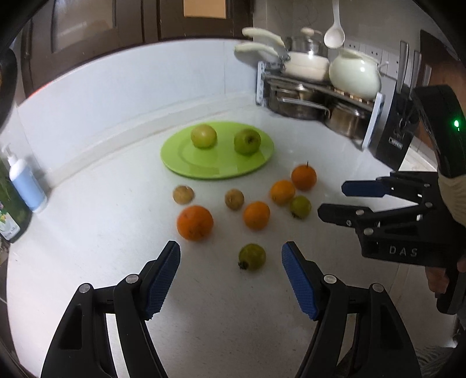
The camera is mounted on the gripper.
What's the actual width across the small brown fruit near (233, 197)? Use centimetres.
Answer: 2.6 cm
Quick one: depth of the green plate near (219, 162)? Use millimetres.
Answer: 317 mm
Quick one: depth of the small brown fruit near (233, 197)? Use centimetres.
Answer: 23.0 cm
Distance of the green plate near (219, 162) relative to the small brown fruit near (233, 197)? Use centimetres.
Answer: 11.0 cm
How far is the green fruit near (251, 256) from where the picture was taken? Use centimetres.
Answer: 17.0 cm
